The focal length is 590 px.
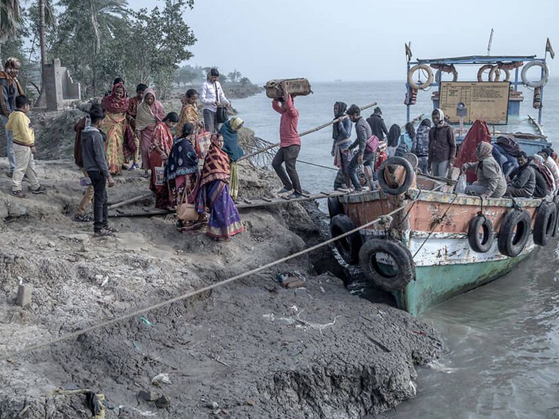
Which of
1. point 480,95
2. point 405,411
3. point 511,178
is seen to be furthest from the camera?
point 480,95

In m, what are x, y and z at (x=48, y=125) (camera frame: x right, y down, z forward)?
(-6.48, -2.35, 16.34)

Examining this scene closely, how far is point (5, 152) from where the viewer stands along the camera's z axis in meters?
14.7

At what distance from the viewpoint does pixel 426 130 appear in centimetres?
1141

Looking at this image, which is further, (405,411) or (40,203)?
(40,203)

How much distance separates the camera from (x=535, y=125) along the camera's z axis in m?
13.5

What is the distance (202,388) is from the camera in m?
5.03

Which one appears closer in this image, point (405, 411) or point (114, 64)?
point (405, 411)

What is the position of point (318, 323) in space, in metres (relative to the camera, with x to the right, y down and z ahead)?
(0.43, 1.24, 6.39)

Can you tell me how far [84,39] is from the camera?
76.8 ft

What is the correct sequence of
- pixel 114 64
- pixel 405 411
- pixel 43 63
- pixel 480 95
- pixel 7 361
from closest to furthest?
pixel 7 361, pixel 405 411, pixel 480 95, pixel 43 63, pixel 114 64

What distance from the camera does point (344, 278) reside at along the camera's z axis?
868 centimetres

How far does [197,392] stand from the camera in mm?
4967

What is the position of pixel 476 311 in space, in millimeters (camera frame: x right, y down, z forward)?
(2729, 1418, 8183)

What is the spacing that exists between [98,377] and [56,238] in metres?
2.37

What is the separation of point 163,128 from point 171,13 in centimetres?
1369

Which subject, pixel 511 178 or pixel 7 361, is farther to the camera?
pixel 511 178

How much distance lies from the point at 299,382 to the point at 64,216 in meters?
3.99

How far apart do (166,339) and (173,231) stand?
90.3 inches

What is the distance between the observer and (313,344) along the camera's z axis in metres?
5.90

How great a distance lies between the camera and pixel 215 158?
7247mm

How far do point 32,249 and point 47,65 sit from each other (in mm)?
14071

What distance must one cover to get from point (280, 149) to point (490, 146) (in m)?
2.96
